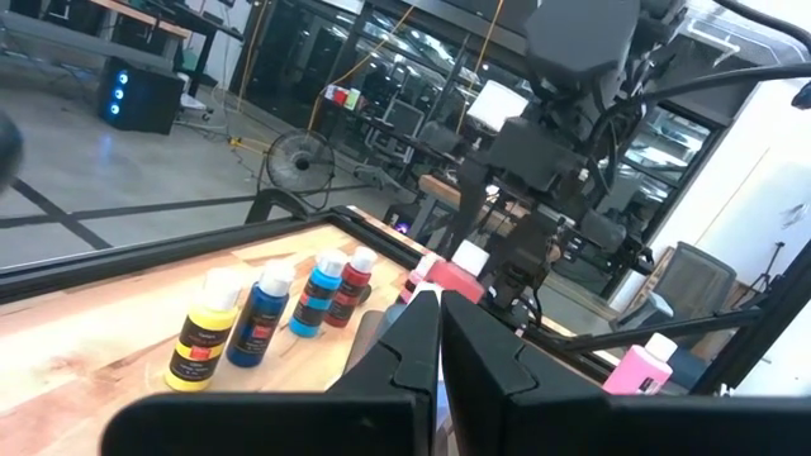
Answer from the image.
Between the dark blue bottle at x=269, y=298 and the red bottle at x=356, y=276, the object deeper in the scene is the red bottle.
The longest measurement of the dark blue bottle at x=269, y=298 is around 10 centimetres.
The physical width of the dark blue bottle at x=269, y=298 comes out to 3 centimetres.
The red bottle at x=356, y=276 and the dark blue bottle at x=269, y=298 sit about 14 centimetres from each other.
